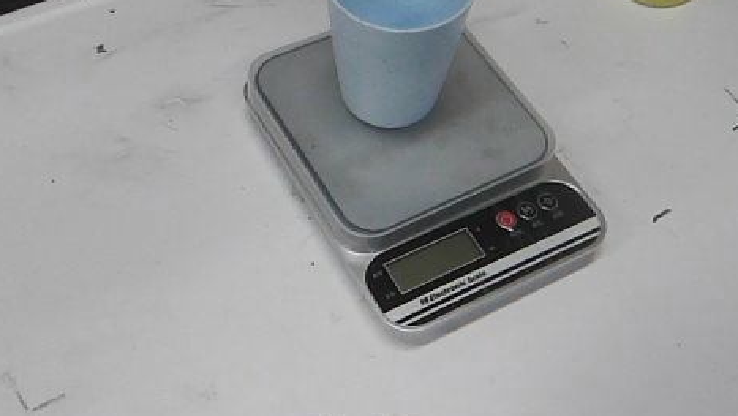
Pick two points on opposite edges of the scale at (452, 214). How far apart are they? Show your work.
Actual size ≈ 14.3 cm
Edge pixels: (321, 221), (523, 99)
Size in the image = √((523 - 321)² + (221 - 99)²) = 236 px
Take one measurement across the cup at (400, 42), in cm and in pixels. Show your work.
Actual size ≈ 6.4 cm
Edge pixels: (332, 42), (457, 42)
Size in the image = 457 - 332 = 125 px
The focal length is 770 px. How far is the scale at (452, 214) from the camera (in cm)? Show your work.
Distance = focal length · actual size / size in the image = 770 · 14.3 / 236 = 46.7 cm
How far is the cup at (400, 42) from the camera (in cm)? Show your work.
Distance = focal length · actual size / size in the image = 770 · 6.4 / 125 = 39.4 cm
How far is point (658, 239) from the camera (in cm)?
46.2
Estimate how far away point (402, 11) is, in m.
0.429
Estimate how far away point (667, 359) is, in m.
0.423
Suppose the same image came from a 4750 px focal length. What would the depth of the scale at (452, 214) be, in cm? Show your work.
Distance = focal length · actual size / size in the image = 4750 · 14.3 / 236 = 287.8 cm
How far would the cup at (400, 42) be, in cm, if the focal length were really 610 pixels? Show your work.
Distance = focal length · actual size / size in the image = 610 · 6.4 / 125 = 31.2 cm
